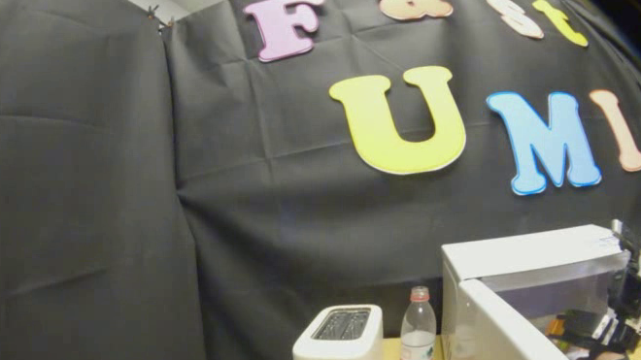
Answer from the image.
Operator: Can you tell how far the spot at x=279, y=240 is from the camera?
(1) 80 centimeters
(2) 12 centimeters
(3) 23 centimeters
(4) 43 centimeters
Robot: (1) 80 centimeters
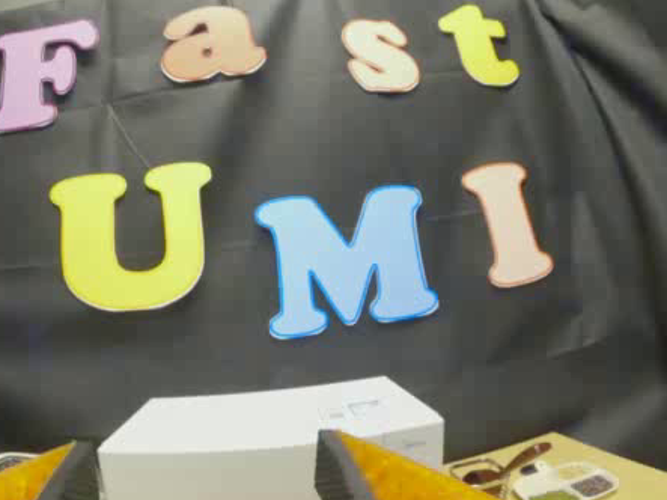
Operator: Can you tell how far the white microwave oven located at x=226, y=479 is from the camera?
(1) 17 centimeters
(2) 30 centimeters
(3) 53 centimeters
(4) 10 centimeters
Robot: (3) 53 centimeters
